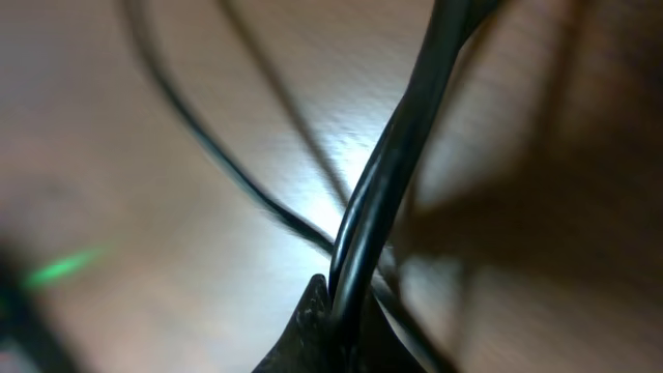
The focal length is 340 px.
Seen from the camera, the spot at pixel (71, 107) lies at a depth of 17.1 centimetres.
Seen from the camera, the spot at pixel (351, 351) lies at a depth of 6.1 centimetres.
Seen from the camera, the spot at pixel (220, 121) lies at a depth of 12.5 centimetres.
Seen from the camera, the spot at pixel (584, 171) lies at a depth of 7.5 centimetres.
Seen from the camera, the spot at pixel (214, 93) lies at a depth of 12.1 centimetres.
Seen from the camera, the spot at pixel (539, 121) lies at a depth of 7.6 centimetres.
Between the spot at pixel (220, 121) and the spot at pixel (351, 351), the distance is 9.5 centimetres.
